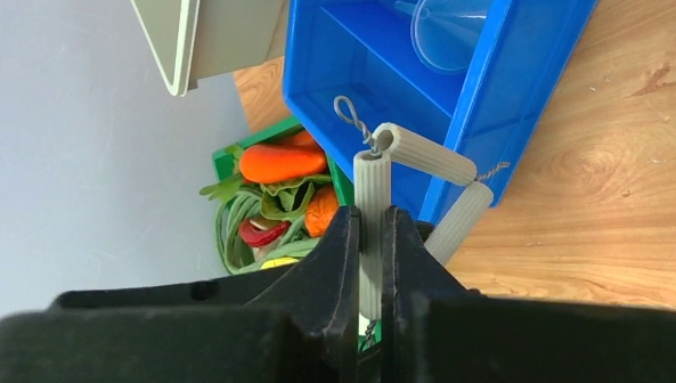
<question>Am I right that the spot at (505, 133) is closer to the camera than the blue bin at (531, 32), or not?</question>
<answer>Nope</answer>
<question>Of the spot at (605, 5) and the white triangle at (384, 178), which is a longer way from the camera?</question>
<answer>It's the spot at (605, 5).</answer>
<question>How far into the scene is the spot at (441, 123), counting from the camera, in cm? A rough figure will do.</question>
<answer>It's roughly 39 centimeters from the lens.</answer>
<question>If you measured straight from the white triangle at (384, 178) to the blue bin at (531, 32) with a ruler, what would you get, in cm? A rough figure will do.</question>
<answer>Just about 16 centimeters.</answer>
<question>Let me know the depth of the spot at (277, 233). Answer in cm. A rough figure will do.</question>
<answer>It's about 62 centimeters away.</answer>
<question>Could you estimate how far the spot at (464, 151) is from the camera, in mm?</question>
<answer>The spot at (464, 151) sits about 281 millimeters away.</answer>
